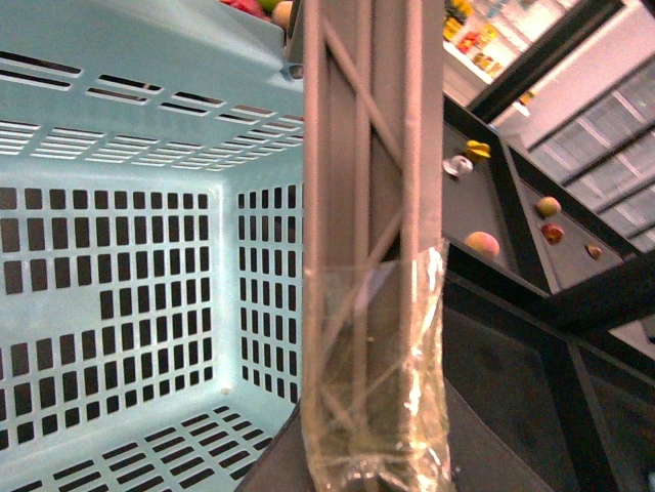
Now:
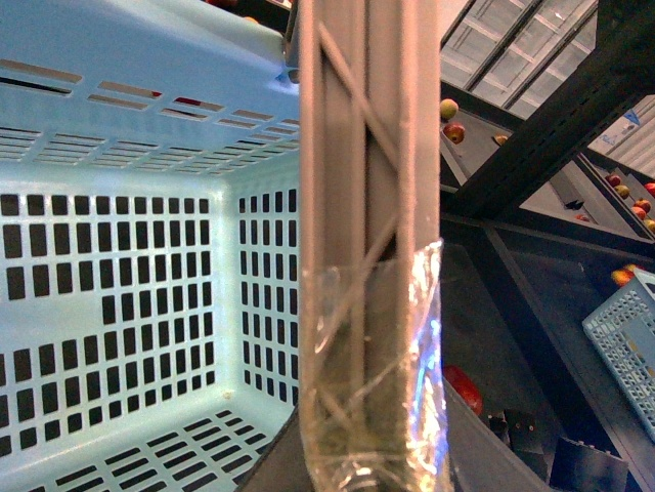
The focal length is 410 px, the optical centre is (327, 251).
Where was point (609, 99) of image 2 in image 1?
out of view
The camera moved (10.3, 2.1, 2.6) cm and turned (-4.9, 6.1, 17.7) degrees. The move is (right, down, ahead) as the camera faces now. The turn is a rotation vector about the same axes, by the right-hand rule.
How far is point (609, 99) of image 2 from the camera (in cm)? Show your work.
Match in image 1: out of view, so can't triangulate
Estimated depth ≈ 73.7 cm
